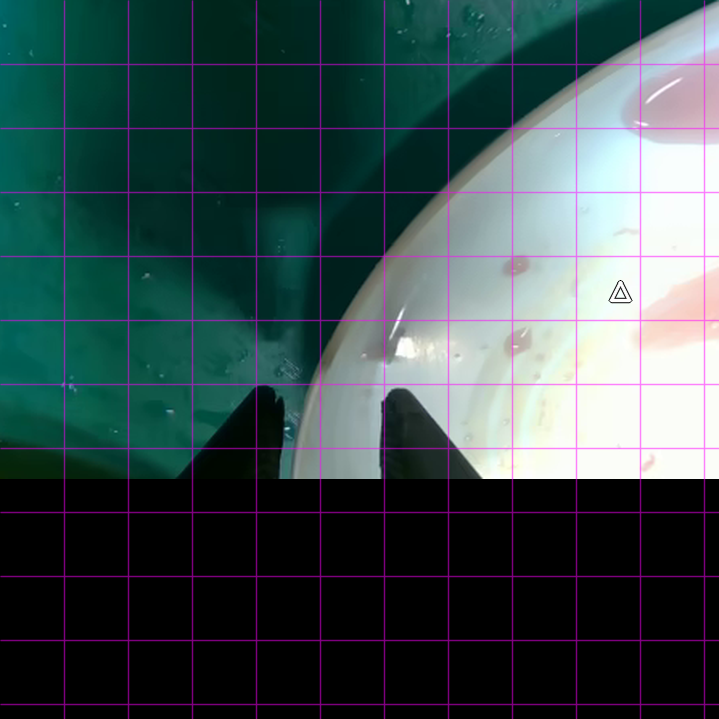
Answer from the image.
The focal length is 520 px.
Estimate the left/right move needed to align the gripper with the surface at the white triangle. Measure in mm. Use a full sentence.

Measured sideways from the fingers, the position of the surface at the white triangle is 56 mm right.

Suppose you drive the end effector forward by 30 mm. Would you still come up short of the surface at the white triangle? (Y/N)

N

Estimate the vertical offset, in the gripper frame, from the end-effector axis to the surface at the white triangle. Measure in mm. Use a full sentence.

In the tool frame, the up-or-down offset from the tool line to the surface at the white triangle is 18 mm up.

